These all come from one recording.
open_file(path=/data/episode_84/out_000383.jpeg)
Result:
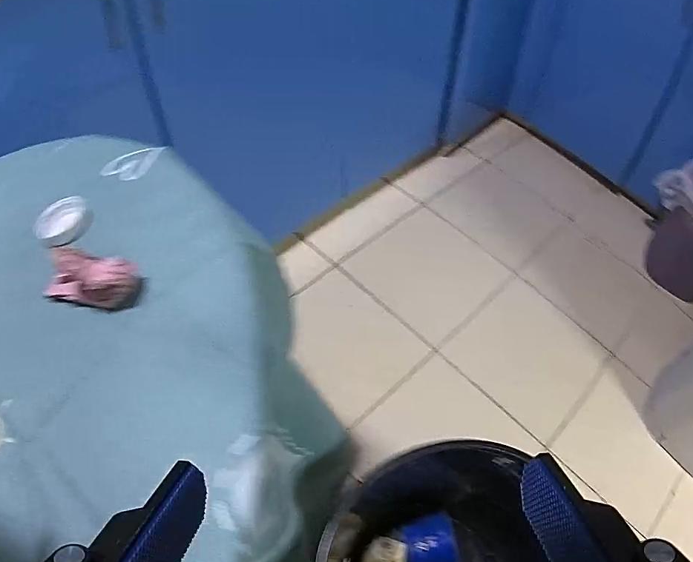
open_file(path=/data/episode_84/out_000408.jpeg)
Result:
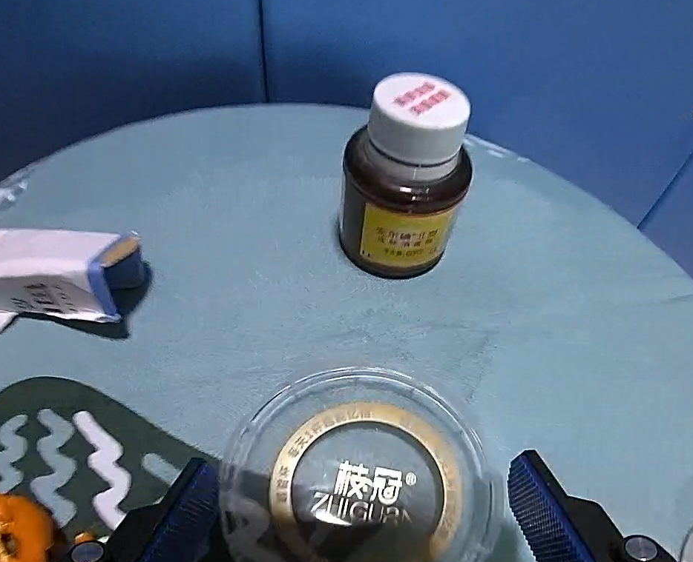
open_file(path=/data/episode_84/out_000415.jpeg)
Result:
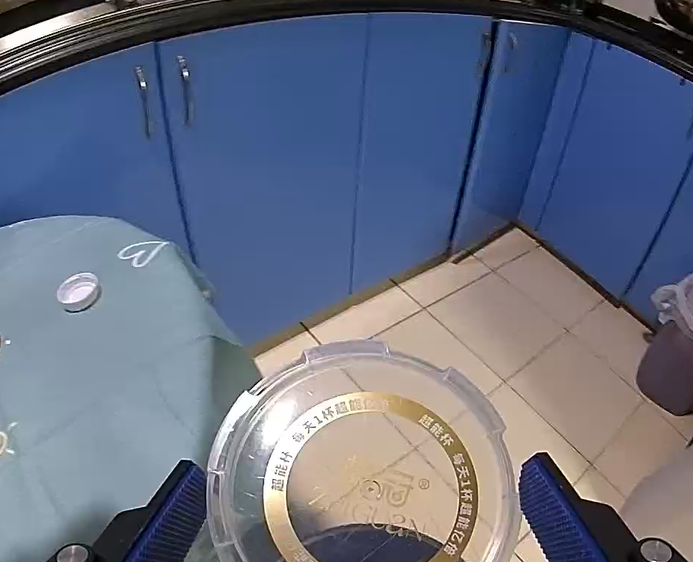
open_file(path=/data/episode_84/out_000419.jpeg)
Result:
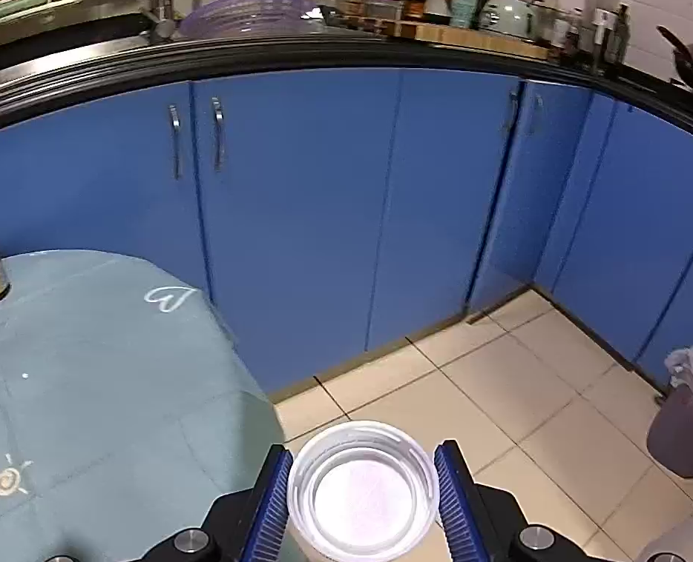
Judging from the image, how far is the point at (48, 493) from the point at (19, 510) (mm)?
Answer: 27
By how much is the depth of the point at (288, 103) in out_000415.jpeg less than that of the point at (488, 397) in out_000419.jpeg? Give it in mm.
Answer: 384
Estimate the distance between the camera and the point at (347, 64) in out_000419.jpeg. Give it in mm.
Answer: 695
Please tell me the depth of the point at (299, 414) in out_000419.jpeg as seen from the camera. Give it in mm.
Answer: 1036
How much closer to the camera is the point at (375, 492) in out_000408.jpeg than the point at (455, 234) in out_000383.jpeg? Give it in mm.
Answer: 979
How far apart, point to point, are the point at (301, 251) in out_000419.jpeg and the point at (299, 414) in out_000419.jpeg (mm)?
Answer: 409
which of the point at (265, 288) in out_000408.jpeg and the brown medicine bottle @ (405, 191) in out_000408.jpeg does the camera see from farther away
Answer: point at (265, 288) in out_000408.jpeg
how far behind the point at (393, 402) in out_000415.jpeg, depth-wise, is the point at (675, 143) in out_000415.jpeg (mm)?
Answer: 816
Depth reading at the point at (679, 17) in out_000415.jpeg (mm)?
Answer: 898
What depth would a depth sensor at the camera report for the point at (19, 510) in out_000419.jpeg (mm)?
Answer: 217
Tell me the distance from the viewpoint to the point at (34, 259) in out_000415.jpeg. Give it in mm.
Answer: 412
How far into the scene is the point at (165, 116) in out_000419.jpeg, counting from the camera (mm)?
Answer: 576
